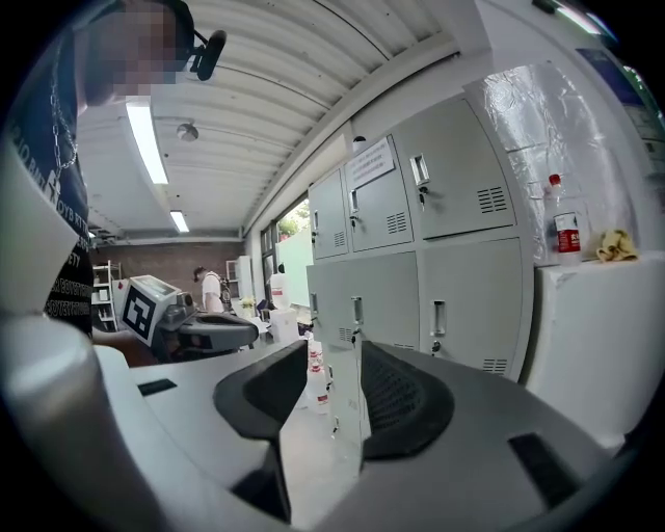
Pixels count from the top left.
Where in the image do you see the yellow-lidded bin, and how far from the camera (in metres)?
yellow-lidded bin not visible
Is the lockers at [416, 261] or the point at [208, 214] the nearer one?
the lockers at [416, 261]
